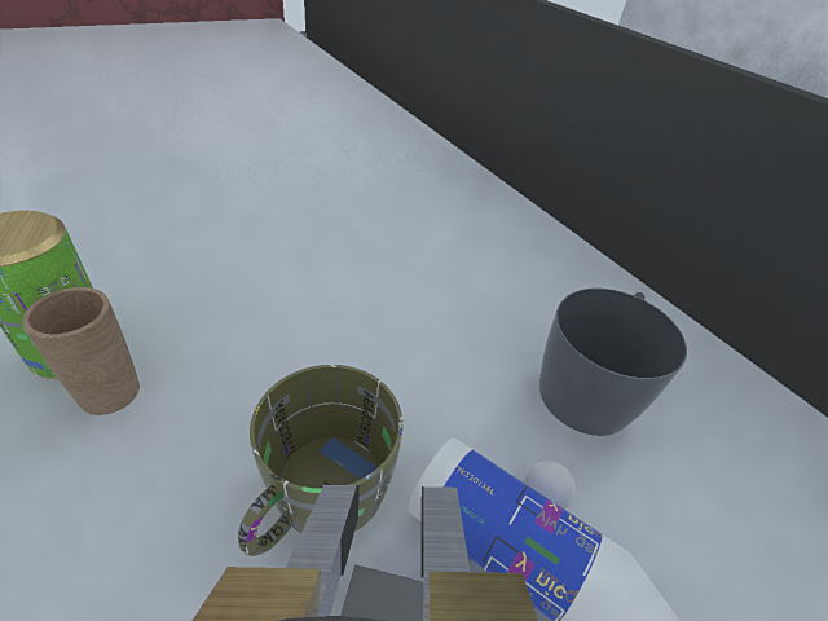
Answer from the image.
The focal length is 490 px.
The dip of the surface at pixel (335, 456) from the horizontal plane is 0 degrees.
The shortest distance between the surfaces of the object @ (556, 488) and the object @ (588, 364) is 5 centimeters.
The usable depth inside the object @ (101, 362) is 9 centimeters.
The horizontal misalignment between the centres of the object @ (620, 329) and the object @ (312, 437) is 23 centimeters.
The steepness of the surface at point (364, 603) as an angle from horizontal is 0 degrees.
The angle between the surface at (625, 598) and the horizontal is 28 degrees.
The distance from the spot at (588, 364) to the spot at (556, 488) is 9 centimeters.
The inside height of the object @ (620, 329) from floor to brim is 8 centimeters.
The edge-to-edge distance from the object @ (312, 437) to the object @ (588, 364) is 14 centimeters.
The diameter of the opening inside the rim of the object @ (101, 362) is 4 centimeters.
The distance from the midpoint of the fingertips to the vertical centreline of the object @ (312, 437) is 10 centimeters.
